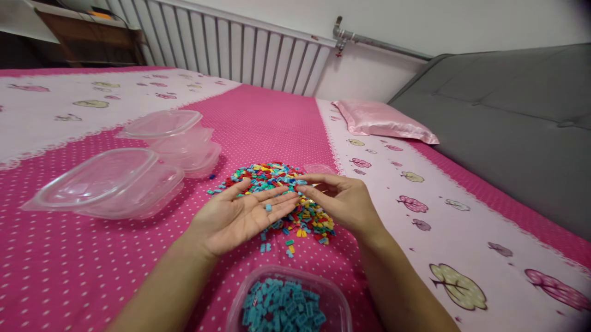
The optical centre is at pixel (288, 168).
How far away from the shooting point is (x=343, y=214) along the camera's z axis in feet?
0.533

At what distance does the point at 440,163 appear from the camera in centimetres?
65.8

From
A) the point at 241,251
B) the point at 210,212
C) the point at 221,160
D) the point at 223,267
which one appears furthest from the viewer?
the point at 221,160

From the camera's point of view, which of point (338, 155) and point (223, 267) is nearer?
point (223, 267)

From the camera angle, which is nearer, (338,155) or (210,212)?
(210,212)

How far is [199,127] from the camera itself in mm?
298

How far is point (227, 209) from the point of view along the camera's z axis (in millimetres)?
174

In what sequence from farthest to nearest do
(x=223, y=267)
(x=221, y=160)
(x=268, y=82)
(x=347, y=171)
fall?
1. (x=268, y=82)
2. (x=347, y=171)
3. (x=221, y=160)
4. (x=223, y=267)

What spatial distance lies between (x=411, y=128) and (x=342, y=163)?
0.639m

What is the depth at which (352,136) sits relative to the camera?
2.490 ft

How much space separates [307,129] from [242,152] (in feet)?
1.355

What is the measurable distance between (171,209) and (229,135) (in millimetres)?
359

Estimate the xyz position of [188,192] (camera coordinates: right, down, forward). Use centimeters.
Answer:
(-20.2, 6.4, 29.4)

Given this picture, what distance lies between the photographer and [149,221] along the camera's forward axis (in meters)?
0.236

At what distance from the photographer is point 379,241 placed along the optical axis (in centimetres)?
15.4

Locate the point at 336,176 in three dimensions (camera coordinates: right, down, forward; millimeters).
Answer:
(62, 14, 188)

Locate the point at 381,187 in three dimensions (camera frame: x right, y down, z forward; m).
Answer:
(0.284, 0.078, 0.444)

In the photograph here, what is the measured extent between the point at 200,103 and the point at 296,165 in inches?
26.47

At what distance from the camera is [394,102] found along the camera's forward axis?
50.68 inches

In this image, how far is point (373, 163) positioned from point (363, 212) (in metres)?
0.485

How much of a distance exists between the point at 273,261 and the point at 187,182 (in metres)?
0.261

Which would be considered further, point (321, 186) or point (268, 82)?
point (268, 82)

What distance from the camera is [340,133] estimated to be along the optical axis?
2.475 feet
